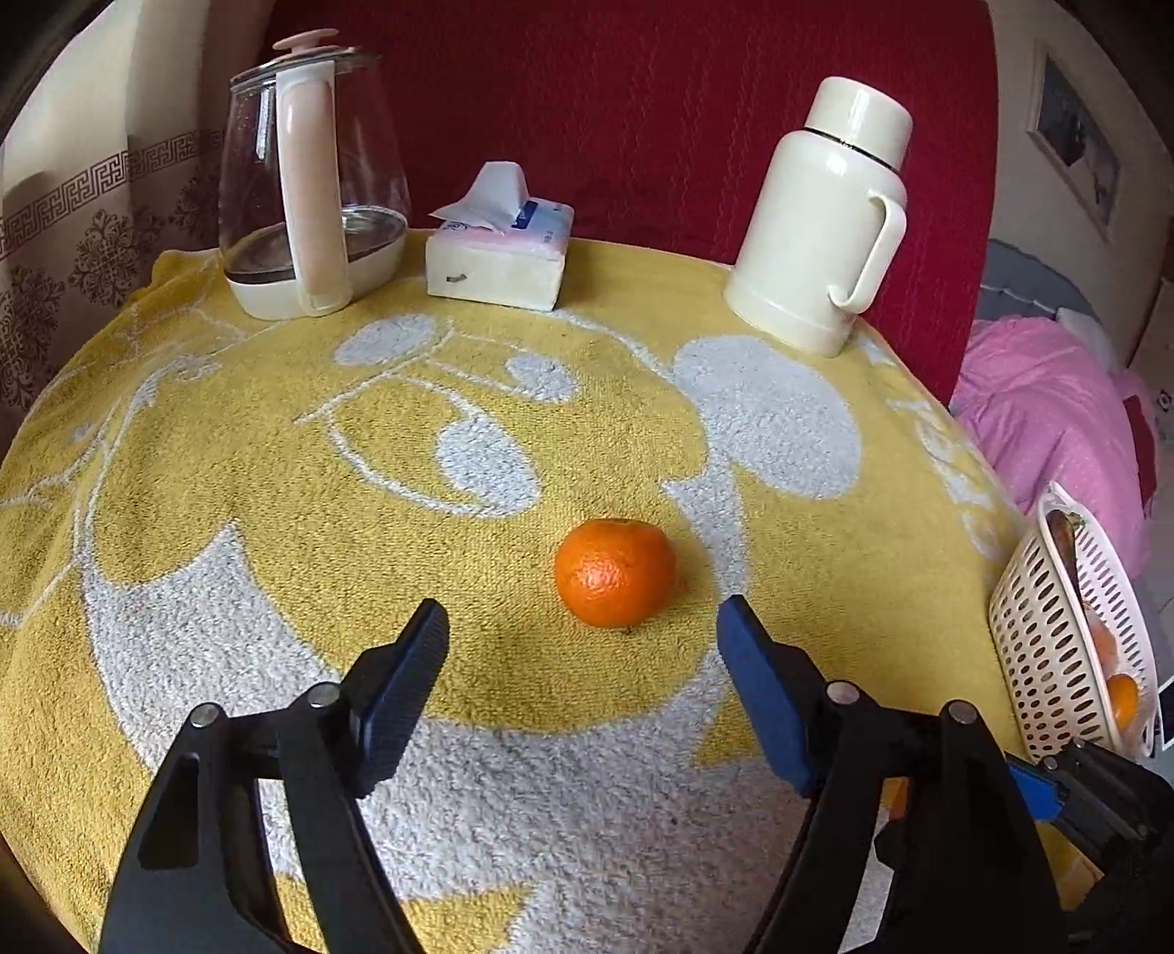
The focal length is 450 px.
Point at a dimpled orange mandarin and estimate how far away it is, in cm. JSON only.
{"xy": [613, 568], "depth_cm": 13.2}
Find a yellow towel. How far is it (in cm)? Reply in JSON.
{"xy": [234, 501], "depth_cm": 15.0}
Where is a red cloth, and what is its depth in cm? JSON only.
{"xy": [646, 114], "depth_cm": 59.7}
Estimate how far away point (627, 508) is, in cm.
18.8
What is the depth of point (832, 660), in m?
0.15
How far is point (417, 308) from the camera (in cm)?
26.8
